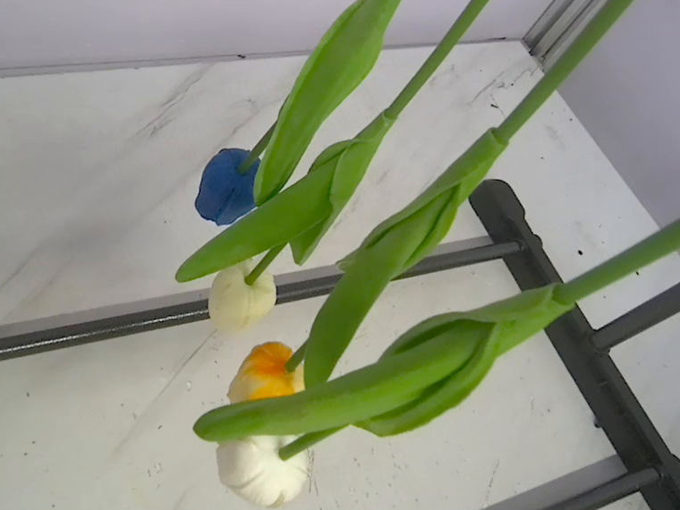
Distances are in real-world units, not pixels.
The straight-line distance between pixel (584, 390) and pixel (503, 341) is 0.40 m.
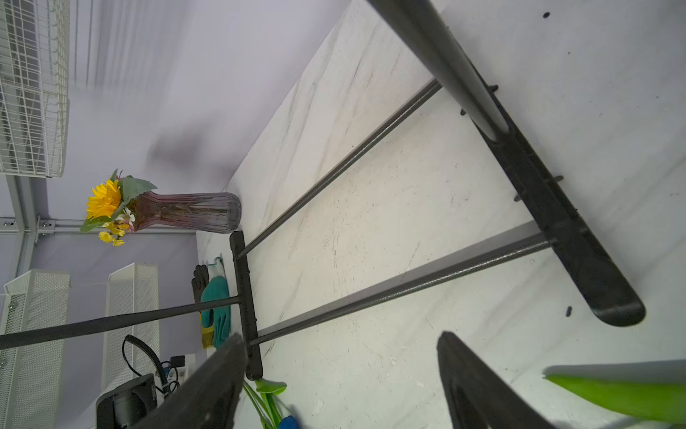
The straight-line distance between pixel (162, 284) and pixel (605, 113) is 1.03 m.
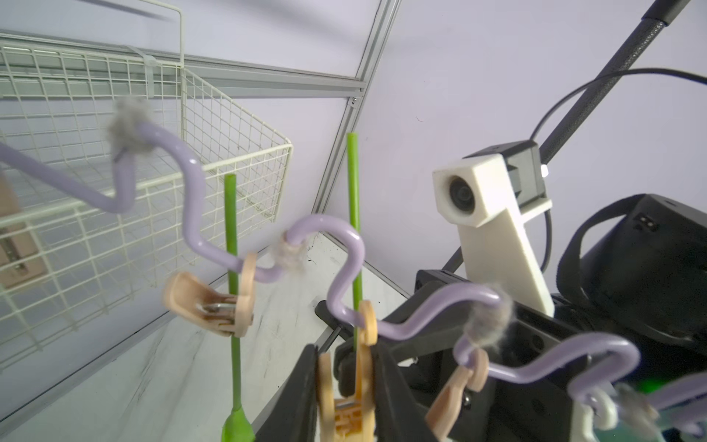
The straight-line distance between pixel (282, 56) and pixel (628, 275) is 0.43 m.
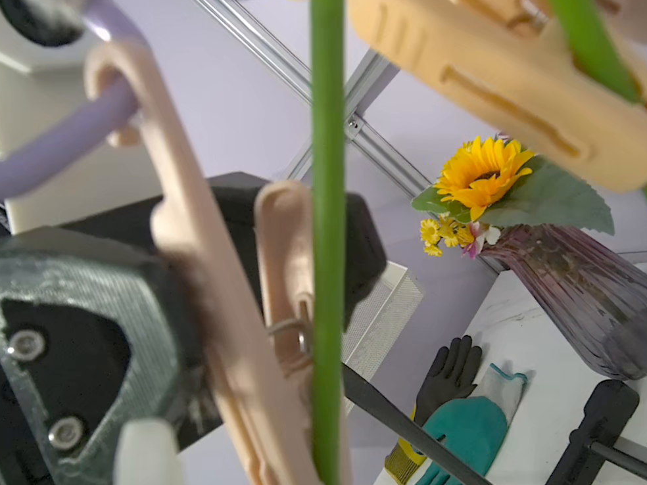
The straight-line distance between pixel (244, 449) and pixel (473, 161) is 0.35 m.
